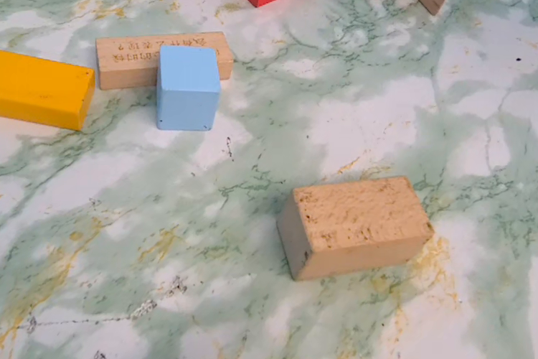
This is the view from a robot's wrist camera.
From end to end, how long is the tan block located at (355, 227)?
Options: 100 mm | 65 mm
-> 65 mm
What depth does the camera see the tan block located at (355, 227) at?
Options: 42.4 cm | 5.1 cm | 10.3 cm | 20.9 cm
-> 20.9 cm
